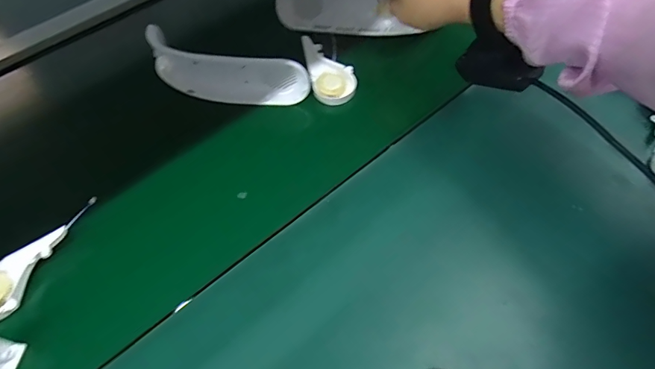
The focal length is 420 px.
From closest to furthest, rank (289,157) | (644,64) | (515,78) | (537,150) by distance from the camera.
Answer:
1. (644,64)
2. (515,78)
3. (537,150)
4. (289,157)

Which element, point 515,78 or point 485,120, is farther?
point 485,120

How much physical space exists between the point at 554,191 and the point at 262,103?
30.5cm

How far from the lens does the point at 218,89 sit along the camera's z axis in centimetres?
45.8

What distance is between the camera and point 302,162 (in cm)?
47.6

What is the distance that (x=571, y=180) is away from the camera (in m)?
0.412

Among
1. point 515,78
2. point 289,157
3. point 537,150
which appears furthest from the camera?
point 289,157

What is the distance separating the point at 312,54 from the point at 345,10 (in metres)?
0.074

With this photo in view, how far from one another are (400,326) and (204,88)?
0.334m

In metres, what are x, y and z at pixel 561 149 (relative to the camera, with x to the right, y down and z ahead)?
(0.223, -0.034, 0.420)

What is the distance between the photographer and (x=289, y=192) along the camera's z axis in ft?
1.567

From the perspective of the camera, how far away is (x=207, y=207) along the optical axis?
457 mm

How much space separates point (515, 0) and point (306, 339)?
36.9cm

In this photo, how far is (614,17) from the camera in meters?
0.287

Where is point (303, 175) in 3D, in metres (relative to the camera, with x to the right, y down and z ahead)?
(-0.029, -0.010, 0.478)

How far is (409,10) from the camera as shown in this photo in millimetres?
433

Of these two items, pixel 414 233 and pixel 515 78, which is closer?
pixel 515 78

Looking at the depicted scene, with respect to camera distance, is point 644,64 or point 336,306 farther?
point 336,306

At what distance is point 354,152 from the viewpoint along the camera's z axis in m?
0.479

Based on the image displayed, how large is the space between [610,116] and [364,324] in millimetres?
317

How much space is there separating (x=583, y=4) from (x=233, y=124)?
331 millimetres

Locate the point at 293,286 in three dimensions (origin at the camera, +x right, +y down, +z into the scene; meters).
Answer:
(-0.038, 0.112, 0.460)

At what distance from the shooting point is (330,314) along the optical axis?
1.492 ft
